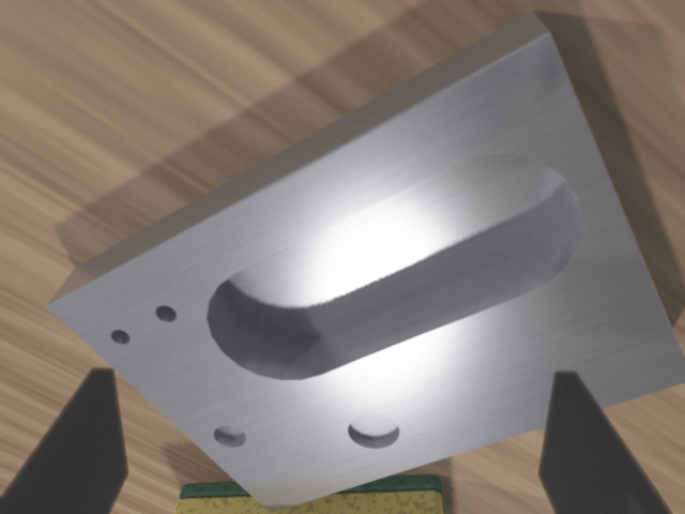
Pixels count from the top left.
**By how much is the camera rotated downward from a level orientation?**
Approx. 55 degrees

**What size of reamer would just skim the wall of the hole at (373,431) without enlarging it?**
Approx. 1.7 centimeters

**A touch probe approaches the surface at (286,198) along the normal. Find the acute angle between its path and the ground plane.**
Approx. 90 degrees

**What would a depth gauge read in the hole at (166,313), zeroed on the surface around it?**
Approx. 0.5 centimeters

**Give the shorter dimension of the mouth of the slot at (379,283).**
Approx. 4.3 centimeters

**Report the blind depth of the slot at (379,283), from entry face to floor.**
Approx. 1.8 centimeters

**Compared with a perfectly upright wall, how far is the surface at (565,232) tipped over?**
Approx. 0 degrees

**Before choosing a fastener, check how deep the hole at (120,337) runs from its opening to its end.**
Approx. 0.4 centimeters

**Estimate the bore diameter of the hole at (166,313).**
Approx. 0.6 centimeters

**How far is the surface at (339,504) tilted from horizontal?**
Approx. 90 degrees

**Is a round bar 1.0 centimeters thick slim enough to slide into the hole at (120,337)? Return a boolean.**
False

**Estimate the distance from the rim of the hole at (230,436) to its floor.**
Approx. 0.3 centimeters

